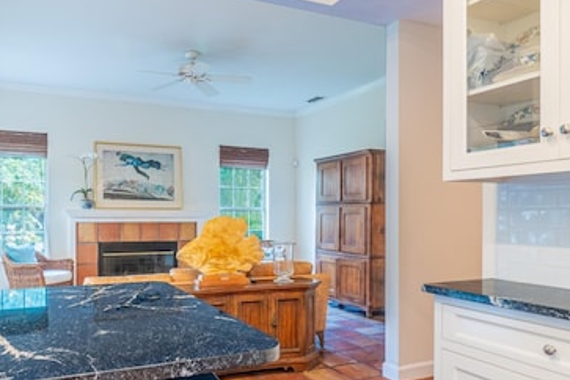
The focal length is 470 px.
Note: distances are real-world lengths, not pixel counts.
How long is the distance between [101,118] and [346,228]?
3523 millimetres

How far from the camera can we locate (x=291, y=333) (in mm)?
3503

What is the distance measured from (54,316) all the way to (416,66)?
121 inches

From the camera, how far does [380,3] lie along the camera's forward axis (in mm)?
3173

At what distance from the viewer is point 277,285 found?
3519 mm

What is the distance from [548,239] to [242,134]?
18.2ft

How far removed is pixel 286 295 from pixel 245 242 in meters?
0.82

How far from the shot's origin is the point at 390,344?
133 inches

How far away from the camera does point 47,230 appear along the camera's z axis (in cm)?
570

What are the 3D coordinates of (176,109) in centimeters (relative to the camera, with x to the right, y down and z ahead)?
(-157, -114, 663)

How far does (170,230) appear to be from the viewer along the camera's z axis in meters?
6.17

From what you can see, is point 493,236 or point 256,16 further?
point 256,16

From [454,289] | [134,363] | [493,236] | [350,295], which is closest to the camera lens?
[134,363]

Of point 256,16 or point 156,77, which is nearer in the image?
point 256,16

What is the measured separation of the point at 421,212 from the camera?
350 centimetres

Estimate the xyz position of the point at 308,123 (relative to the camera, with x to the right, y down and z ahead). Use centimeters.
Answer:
(32, -100, 731)

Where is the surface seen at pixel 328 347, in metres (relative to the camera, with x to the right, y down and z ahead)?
(0.37, 1.40, 4.09)

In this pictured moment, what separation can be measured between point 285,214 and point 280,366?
4051 mm

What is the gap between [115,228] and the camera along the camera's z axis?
582cm

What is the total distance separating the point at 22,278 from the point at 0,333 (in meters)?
4.20

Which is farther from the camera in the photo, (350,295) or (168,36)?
(350,295)

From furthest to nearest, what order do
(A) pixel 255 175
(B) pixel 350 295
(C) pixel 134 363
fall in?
(A) pixel 255 175
(B) pixel 350 295
(C) pixel 134 363

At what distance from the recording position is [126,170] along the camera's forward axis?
618 centimetres
